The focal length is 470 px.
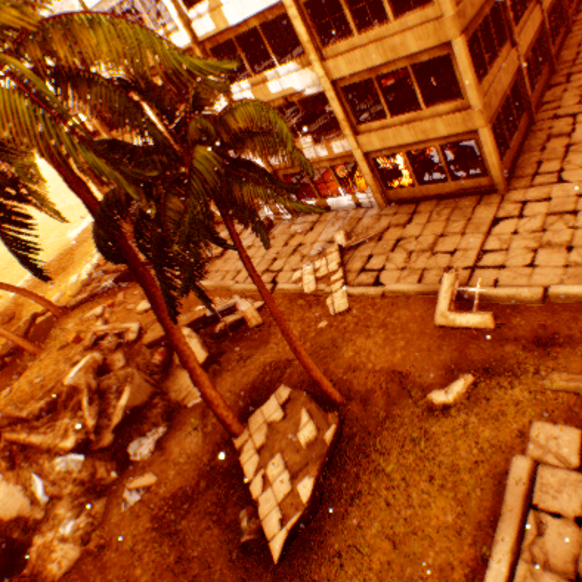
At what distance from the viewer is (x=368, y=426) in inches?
461

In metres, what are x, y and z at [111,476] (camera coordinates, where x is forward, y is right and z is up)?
(14.73, -5.16, -5.36)

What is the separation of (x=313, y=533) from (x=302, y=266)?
1032 cm

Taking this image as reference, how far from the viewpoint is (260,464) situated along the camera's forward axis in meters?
12.3

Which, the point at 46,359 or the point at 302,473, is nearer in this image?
the point at 302,473

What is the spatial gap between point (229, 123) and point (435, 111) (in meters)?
9.70

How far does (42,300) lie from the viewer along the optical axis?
2698 centimetres

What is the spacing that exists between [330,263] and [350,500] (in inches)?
374

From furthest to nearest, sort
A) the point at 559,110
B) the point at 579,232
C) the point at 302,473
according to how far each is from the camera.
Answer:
1. the point at 559,110
2. the point at 579,232
3. the point at 302,473

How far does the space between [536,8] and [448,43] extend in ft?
31.2

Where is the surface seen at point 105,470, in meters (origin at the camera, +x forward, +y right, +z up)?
(14.80, -5.36, -5.21)

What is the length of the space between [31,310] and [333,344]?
28043mm

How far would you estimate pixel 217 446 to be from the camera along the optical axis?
45.5ft

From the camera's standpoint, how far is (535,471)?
8.44m

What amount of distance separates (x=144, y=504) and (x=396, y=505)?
741cm

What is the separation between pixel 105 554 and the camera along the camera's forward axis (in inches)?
510

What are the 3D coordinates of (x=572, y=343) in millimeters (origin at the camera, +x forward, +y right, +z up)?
(10905, 6755, -1232)

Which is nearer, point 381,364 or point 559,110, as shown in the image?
point 381,364

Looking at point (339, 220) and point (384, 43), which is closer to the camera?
point (384, 43)

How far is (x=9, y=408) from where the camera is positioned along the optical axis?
1965 cm

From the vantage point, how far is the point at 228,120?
8522mm

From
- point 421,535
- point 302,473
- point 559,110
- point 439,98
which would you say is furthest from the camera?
point 559,110

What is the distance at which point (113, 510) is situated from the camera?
13.9 metres
